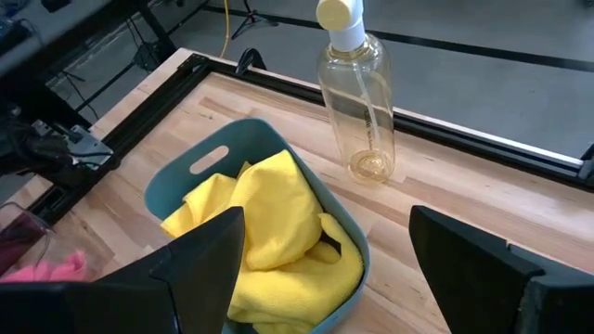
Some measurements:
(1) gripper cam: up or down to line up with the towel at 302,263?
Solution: down
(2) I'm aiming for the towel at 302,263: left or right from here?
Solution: left
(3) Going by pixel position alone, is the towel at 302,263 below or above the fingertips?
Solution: below
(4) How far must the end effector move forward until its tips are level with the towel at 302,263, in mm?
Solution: about 206 mm
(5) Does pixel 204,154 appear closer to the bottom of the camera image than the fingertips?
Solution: no
